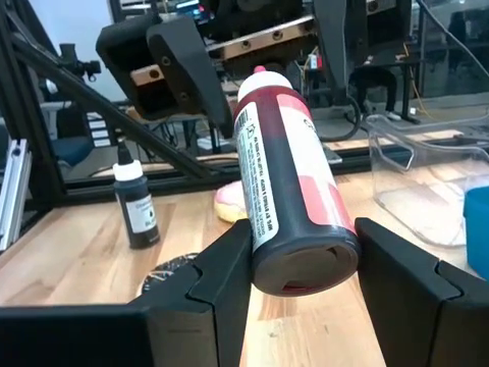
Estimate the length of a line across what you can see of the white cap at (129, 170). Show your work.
True size: about 2.7 cm
Opposite edges: (114, 173), (141, 168)
Apparent size = sqrt((141 - 114)^2 + (173 - 168)^2) = 27 px
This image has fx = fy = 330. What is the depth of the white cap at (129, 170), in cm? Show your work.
Depth = focal length * true size / apparent size = 330 * 2.7 / 27 = 33.0 cm
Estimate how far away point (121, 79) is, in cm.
20.0
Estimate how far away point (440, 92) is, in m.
4.655
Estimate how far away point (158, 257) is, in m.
0.347
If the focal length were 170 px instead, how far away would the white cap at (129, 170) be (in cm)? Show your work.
Depth = focal length * true size / apparent size = 170 * 2.7 / 27 = 17.0 cm
